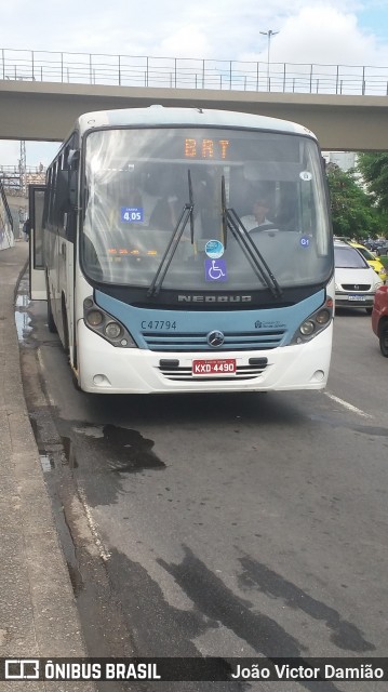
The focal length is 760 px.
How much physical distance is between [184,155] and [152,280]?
1.28 m

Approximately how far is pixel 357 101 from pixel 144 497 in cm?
3066

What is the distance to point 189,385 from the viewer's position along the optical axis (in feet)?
23.2

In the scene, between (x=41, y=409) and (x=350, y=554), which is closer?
(x=350, y=554)

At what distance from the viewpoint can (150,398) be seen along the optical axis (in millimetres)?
8656

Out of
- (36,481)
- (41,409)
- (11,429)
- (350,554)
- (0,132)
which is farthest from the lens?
(0,132)

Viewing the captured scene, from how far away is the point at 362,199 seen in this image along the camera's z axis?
189 ft

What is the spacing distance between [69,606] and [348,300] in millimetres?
15416

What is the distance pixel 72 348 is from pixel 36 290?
23.0 feet

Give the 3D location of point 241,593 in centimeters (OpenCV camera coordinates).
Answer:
(26, 135, 412)

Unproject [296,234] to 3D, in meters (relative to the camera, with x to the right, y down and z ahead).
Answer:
(0.99, -1.08, 7.30)

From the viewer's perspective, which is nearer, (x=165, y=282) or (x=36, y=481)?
(x=36, y=481)

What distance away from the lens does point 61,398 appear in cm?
868

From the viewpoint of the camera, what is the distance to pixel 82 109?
32.7 metres

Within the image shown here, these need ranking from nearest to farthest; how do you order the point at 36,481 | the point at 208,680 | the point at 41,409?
the point at 208,680 → the point at 36,481 → the point at 41,409

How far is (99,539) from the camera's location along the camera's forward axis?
4.77 m

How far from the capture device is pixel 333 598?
4082mm

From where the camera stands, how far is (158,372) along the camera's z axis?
7008 mm

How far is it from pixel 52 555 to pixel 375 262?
20477 millimetres

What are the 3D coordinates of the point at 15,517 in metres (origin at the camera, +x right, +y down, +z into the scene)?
(-1.13, 1.09, 4.80)

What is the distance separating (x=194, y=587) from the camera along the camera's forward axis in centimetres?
416

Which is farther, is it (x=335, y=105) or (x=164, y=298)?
(x=335, y=105)

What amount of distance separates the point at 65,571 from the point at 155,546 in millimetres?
735
